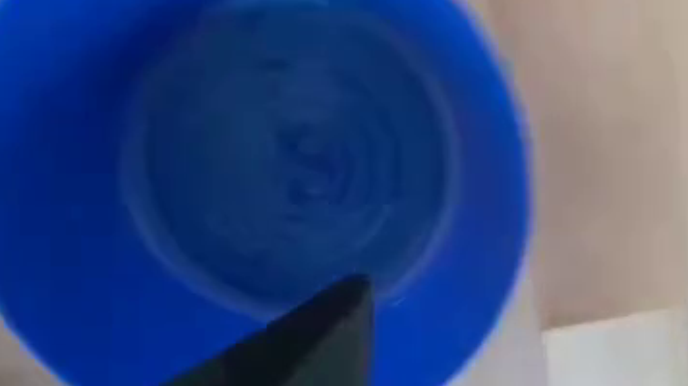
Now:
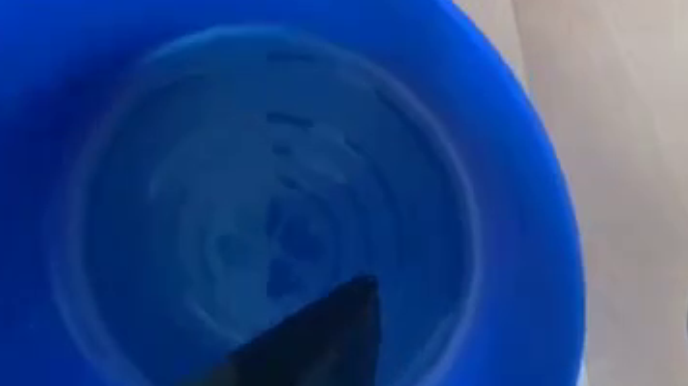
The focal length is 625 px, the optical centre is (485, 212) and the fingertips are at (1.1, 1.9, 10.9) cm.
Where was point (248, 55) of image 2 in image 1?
[278, 14]
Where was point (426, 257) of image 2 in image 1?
[413, 176]
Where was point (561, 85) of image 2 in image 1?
[522, 42]
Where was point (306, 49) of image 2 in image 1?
[325, 11]
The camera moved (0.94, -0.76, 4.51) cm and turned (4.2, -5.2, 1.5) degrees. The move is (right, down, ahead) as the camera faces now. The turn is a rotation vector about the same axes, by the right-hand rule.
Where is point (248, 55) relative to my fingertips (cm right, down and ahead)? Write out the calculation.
Match in image 1: (278, 14)
Lens distortion: small
Corrected for the turn = (278, 14) rotated by (-4.2, 5.2, -1.5) degrees = (338, 72)
Disparity in x = 338 − 248 = 90 px
Pixels from centre = 338 − 485 = -147 px
Depth = (focal length × move right − pixels from centre × move ahead) ÷ disparity = (625 × 0.94 − (-147) × 4.51) ÷ 90 = (587.5 − (-662.97)) ÷ 90 = 1250.47 ÷ 90 = 13.9 cm
Right of the camera = (x − centre x) × depth ÷ focal length = (248 − 485) × 13.9 ÷ 625 = -5.3 cm
Down from the camera = (y − centre y) × depth ÷ focal length = (55 − 212) × 13.9 ÷ 625 = -3.5 cm
From the fingertips = (right, down, depth) − fingertips = (-5.3, -3.5, 13.9) − (1.1, 1.9, 10.9) = (-6.4, -5.4, 3.0) cm
Is that point where the fingertips would close? no
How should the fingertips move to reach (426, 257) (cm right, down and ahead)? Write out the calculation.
Match in image 1: (413, 176)
Lens distortion: small
Corrected for the turn = (413, 176) rotated by (-4.2, 5.2, -1.5) degrees = (470, 223)
Disparity in x = 470 − 426 = 44 px
Pixels from centre = 470 − 485 = -15 px
Depth = (focal length × move right − pixels from centre × move ahead) ÷ disparity = (625 × 0.94 − (-15) × 4.51) ÷ 44 = (587.5 − (-67.65)) ÷ 44 = 655.15 ÷ 44 = 14.9 cm
Right of the camera = (x − centre x) × depth ÷ focal length = (426 − 485) × 14.9 ÷ 625 = -1.4 cm
Down from the camera = (y − centre y) × depth ÷ focal length = (257 − 212) × 14.9 ÷ 625 = 1.1 cm
From the fingertips = (right, down, depth) − fingertips = (-1.4, 1.1, 14.9) − (1.1, 1.9, 10.9) = (-2.5, -0.8, 4.0) cm
Is that point where the fingertips would close? no
